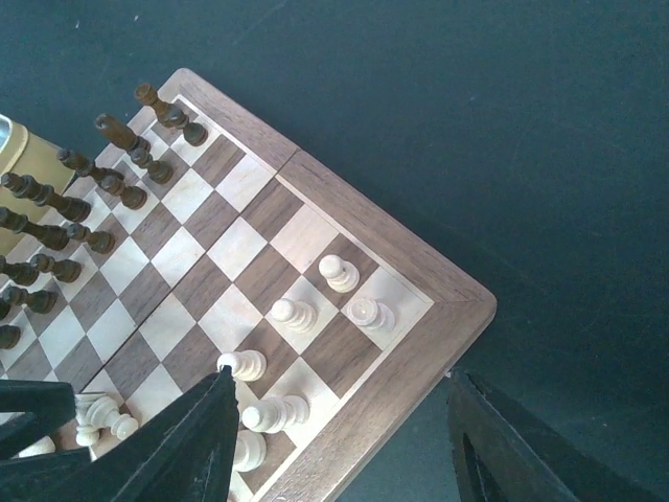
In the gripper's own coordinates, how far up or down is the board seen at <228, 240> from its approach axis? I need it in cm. down by 2.8
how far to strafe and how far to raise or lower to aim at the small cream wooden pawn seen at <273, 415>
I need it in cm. left by 2.7, then down by 6.3
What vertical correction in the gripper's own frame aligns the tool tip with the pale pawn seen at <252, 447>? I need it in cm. down by 9.2
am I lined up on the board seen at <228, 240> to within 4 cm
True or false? False
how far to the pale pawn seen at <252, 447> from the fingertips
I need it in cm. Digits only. 11.6
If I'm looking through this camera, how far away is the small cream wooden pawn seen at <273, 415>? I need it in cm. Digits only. 16.9
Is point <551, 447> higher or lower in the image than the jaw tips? Lower
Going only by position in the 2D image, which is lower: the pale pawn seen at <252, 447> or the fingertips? The pale pawn seen at <252, 447>
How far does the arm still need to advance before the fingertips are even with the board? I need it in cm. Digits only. 15.0
